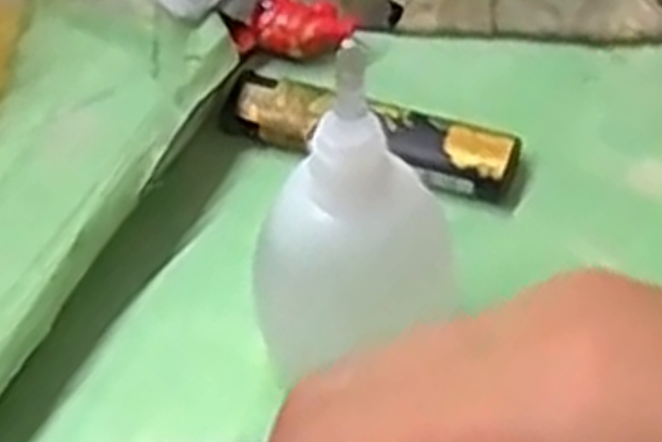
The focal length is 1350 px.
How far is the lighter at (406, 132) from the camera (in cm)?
36.2
